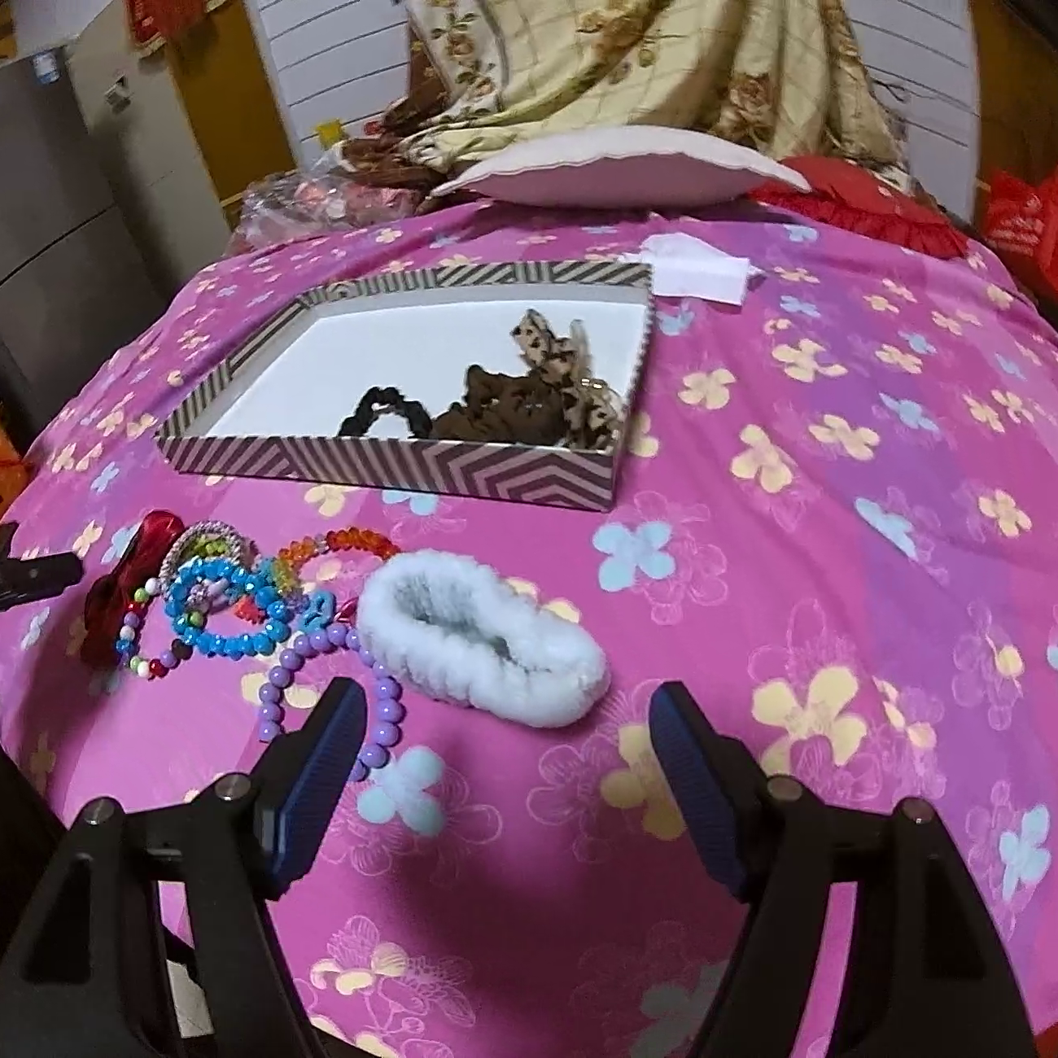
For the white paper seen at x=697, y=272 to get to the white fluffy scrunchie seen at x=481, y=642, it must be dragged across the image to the left.
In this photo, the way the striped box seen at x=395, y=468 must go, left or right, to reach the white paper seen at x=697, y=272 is right.
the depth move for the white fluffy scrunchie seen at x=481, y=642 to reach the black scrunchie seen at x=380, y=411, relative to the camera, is farther
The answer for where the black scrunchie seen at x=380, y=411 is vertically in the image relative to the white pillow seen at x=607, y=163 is down.
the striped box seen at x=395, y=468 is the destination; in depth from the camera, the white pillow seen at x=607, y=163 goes closer
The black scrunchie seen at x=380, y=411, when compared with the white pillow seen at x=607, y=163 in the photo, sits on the left.
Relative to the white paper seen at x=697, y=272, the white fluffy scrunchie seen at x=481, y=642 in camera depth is closer.
